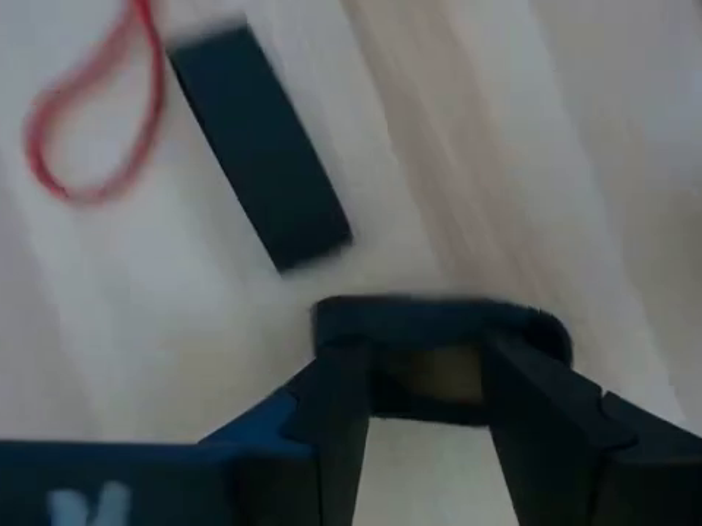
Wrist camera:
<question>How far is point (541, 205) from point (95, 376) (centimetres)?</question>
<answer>12.0</answer>
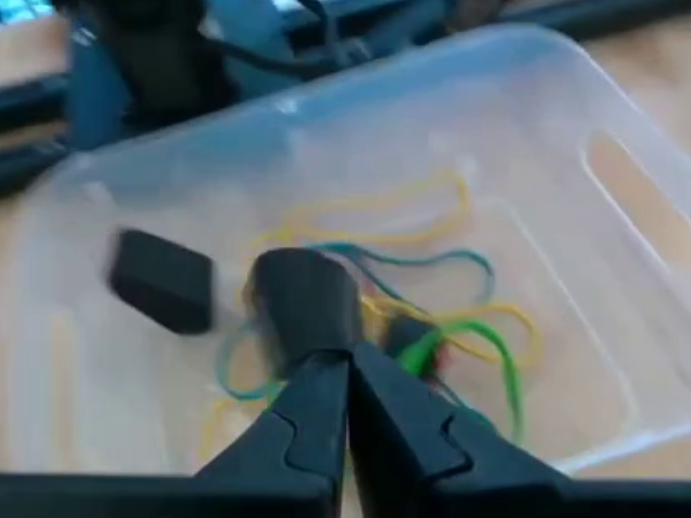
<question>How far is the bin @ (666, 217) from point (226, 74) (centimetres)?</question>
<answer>20.8</answer>
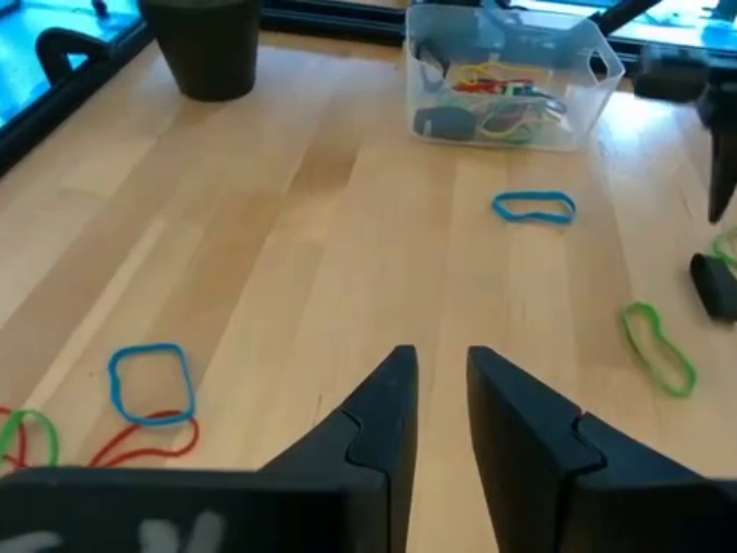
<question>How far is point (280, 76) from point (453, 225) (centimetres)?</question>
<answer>29.7</answer>
